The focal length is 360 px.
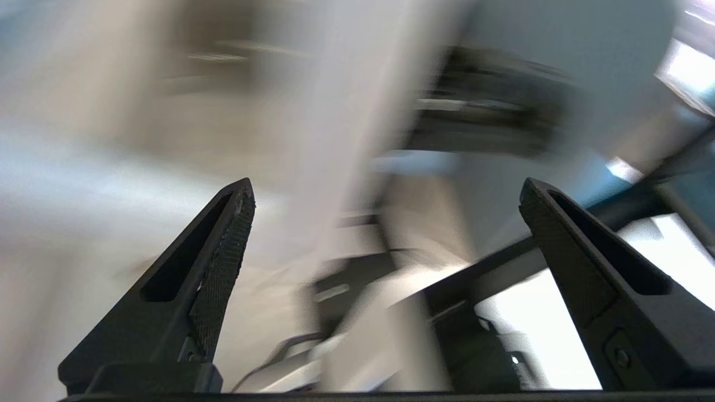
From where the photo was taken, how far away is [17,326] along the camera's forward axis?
279mm

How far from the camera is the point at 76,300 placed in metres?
0.346

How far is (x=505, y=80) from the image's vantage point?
1.792ft

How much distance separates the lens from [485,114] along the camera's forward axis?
1.811 feet

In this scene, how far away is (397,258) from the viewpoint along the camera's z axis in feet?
1.862

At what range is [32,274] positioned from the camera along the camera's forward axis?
30.8cm

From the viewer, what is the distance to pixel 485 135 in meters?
0.569

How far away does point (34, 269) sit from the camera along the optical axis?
1.022ft

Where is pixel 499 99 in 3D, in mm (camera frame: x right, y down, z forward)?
(214, -157, 550)

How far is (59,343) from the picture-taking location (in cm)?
31.7
